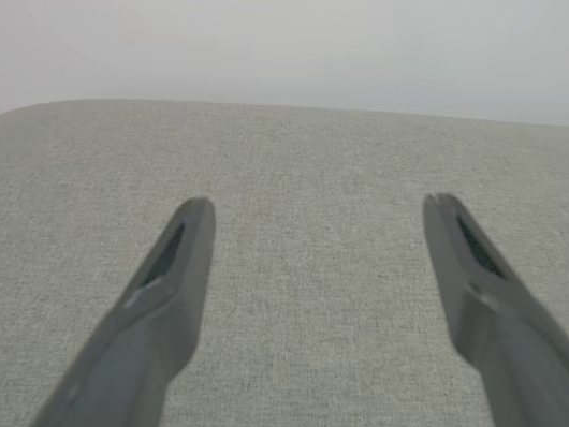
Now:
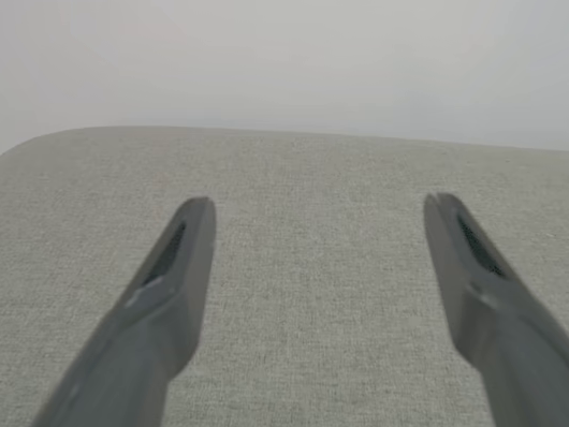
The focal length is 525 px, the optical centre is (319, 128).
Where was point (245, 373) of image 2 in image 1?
[228, 403]
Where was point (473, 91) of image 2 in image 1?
[471, 59]
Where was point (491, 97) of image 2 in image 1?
[489, 65]
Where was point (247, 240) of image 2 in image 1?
[230, 241]
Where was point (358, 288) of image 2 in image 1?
[350, 297]
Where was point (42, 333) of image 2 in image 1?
[5, 356]
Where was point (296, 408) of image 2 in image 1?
out of view
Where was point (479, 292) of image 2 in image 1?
on the gripper
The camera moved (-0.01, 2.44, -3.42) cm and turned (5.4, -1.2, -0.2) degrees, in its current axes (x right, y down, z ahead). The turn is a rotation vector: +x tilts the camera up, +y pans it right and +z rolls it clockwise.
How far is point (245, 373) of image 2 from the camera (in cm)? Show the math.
Match in image 1: (228, 403)
Lens distortion: small
With the camera's turn undone = (228, 403) rotated by (-5.4, 1.2, 0.2) degrees = (233, 468)
Parallax in y = 468 - 373 = 95 px
Pixels from centre = 468 - 128 = 340 px
Depth = (focal length · move down - pixels from centre · move ahead) / parallax = (525 · 2.44 - 340 · (-3.42)) / 95 = (1281 - (-1162.8)) / 95 = 2443.8 / 95 = 25.7 cm
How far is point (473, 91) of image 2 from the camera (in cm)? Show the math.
Match in image 1: (471, 59)
Lens distortion: small
With the camera's turn undone = (471, 59) rotated by (-5.4, 1.2, 0.2) degrees = (482, 109)
Parallax in y = 109 - 91 = 18 px
Pixels from centre = 109 - 128 = -19 px
Depth = (focal length · move down - pixels from centre · move ahead) / parallax = (525 · 2.44 - (-19) · (-3.42)) / 18 = (1281 - 64.98) / 18 = 1216.02 / 18 = 67.6 cm
